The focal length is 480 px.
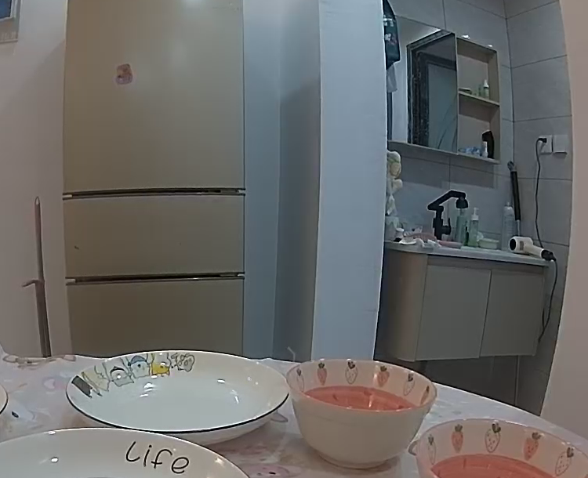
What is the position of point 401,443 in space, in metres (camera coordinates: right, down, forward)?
(0.083, 0.146, 0.327)

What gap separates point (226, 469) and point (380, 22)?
1.64 meters

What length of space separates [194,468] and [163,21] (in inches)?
52.69

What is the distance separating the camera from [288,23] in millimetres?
1817

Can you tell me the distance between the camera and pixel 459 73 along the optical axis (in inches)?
84.80

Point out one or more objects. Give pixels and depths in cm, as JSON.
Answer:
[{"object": "tall beige fridge", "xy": [154, 140], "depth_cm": 131.9}]

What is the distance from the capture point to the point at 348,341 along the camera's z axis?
1.62 m

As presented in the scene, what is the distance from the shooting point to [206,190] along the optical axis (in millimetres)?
1372

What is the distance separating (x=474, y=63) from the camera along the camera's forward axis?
2188 millimetres

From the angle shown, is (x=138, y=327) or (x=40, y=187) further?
(x=40, y=187)

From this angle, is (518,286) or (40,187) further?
(518,286)

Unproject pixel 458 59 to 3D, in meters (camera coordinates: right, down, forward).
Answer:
(0.813, -0.899, 2.155)

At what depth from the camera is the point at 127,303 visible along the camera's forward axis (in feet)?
4.32

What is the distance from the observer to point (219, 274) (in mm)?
1395

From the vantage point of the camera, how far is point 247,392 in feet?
1.53

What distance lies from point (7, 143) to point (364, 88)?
1323 millimetres

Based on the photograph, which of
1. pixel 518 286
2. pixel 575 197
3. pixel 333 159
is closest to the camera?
pixel 575 197

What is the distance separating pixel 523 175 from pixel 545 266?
56.7 centimetres
